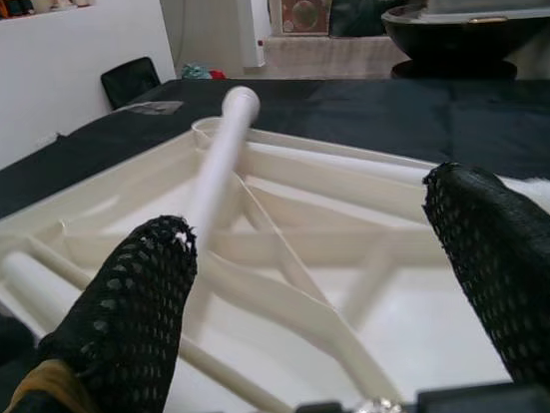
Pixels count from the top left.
The surface at (151, 321) lies at roughly 74 millimetres from the camera.
The distance between the lens and the surface at (84, 381) is 59 millimetres.
The camera sees the surface at (504, 343) at a depth of 71 millimetres.
The surface at (518, 215) appears at a camera distance of 73 millimetres.
The z-distance from the camera to the surface at (456, 261) is 87 millimetres.
